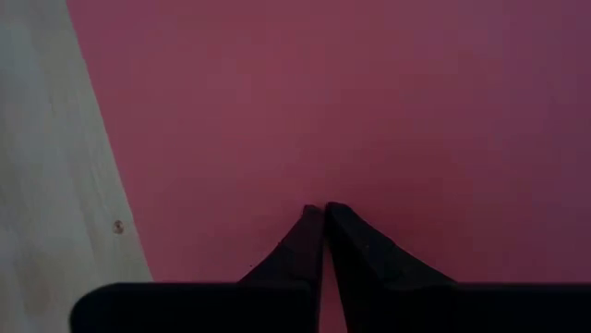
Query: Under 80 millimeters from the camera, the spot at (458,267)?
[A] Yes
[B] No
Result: [B] No
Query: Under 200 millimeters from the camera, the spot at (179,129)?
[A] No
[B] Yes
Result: [B] Yes
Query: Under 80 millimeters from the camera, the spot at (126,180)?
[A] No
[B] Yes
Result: [A] No
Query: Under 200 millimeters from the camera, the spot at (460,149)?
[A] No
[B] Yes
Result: [B] Yes
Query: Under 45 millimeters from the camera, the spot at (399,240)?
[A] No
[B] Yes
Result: [A] No
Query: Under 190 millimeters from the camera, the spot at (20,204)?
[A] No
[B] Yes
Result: [B] Yes
